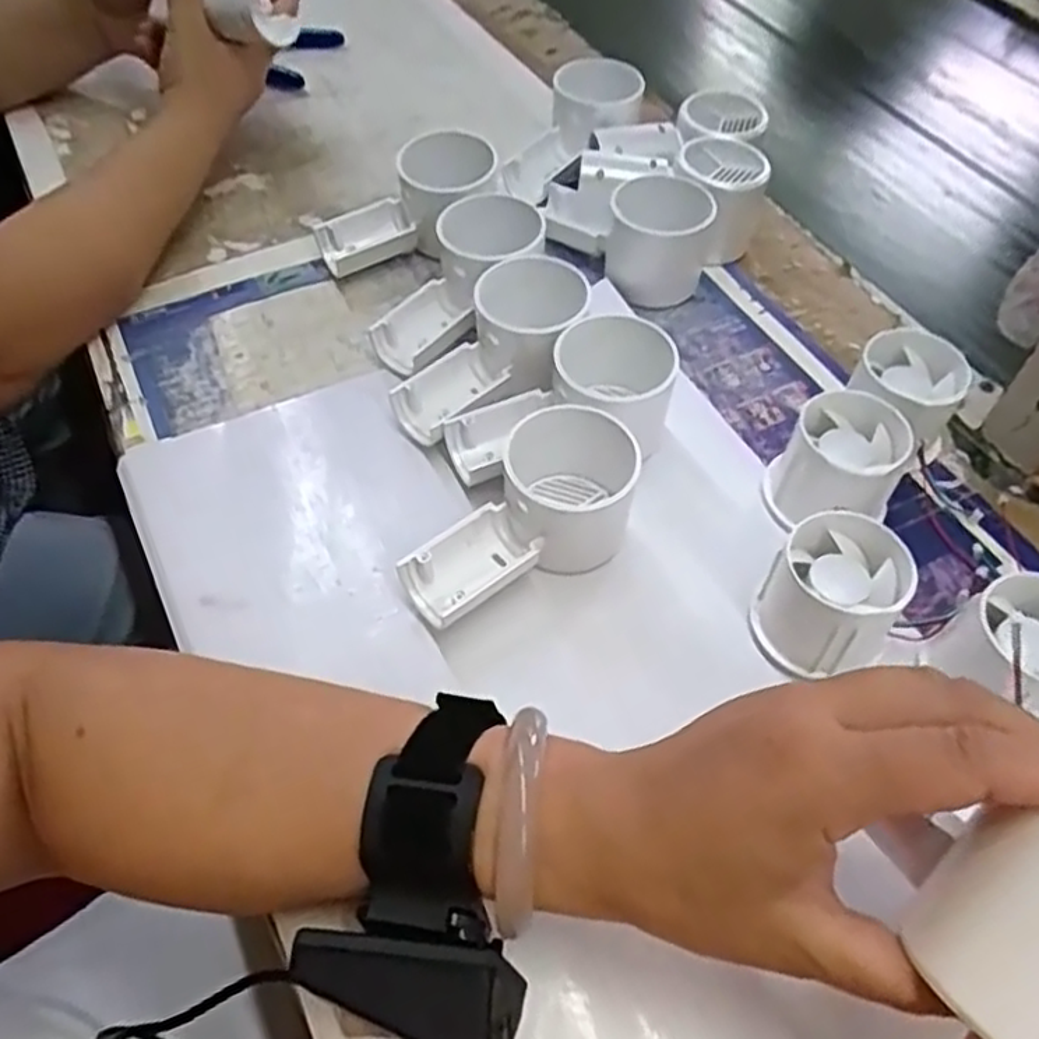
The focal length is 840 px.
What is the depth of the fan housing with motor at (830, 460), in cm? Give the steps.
Endpoints: (768, 465), (908, 465)
Physical size ~ 6.6 cm
Size in the image = 908 - 768 = 140 px
Depth = focal length * physical size / size in the image = 840 * 6.6 / 140 = 39.6 cm
